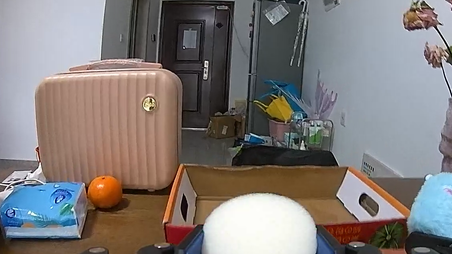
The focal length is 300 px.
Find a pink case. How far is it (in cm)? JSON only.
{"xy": [109, 127], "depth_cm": 50.0}
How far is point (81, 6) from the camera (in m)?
2.15
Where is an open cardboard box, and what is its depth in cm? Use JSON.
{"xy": [263, 181], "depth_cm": 56.0}
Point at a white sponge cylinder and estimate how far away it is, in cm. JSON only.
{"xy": [259, 249], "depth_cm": 11.5}
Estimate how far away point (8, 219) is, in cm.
31.5
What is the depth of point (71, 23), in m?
2.18
